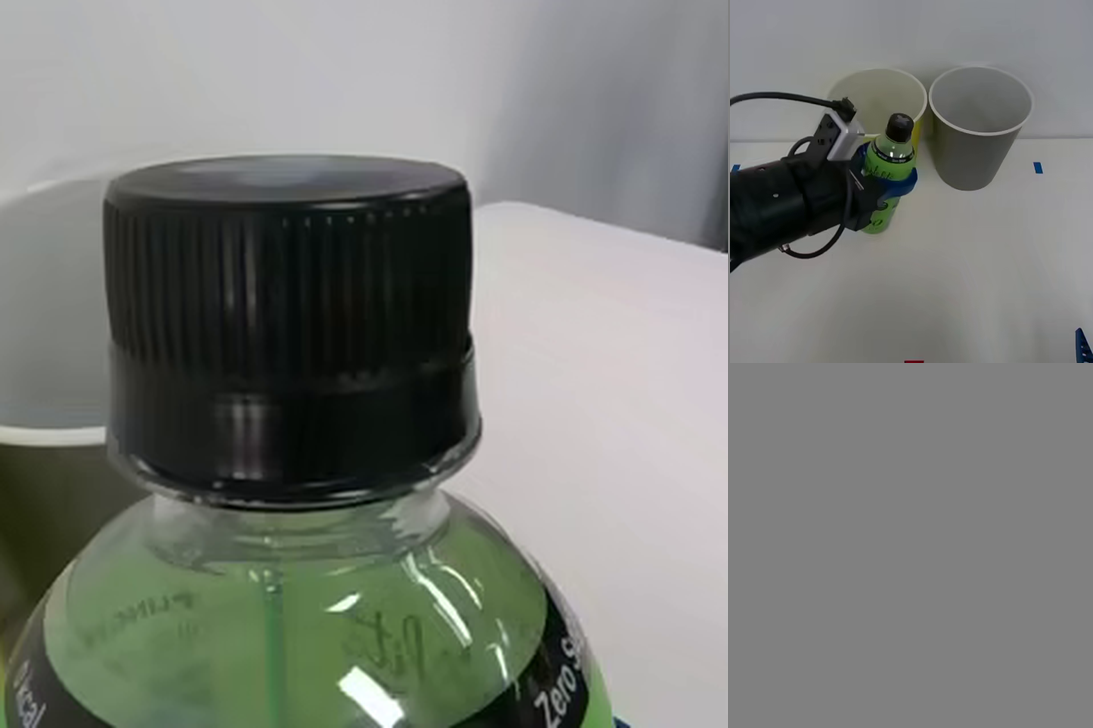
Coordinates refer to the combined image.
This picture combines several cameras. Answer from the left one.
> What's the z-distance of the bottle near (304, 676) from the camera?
84 mm
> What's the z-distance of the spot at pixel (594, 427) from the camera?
600 mm
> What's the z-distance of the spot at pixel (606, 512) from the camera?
543 mm
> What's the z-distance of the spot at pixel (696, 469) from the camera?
568 mm
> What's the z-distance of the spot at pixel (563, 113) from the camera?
914 mm
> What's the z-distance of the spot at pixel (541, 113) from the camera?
875 mm
